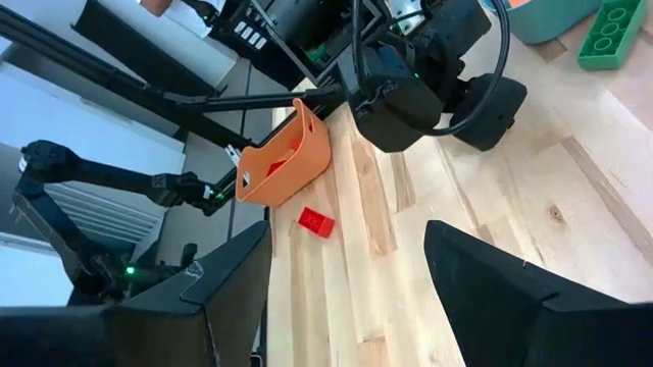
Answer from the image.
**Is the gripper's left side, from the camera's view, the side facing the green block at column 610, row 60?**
No

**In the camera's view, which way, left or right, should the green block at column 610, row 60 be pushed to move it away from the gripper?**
Right

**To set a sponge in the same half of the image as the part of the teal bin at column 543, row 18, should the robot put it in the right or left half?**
Right

